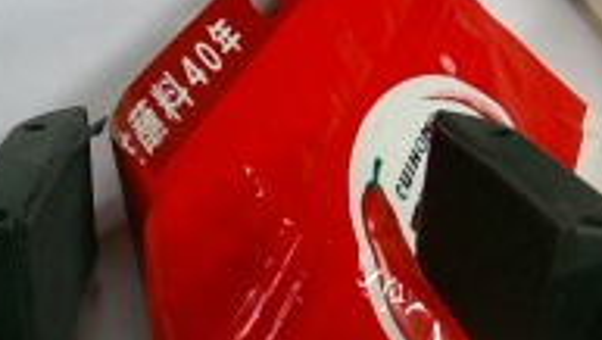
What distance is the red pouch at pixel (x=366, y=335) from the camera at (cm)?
It's 12.3 centimetres away.
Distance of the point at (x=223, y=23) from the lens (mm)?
Somewhere near 129 millimetres.
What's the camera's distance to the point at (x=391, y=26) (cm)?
17.3 centimetres.
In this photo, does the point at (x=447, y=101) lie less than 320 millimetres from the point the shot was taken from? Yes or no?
Yes.
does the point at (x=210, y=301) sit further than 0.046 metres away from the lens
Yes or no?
Yes.
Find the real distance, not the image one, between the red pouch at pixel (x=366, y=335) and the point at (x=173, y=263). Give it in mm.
It's about 41 millimetres.
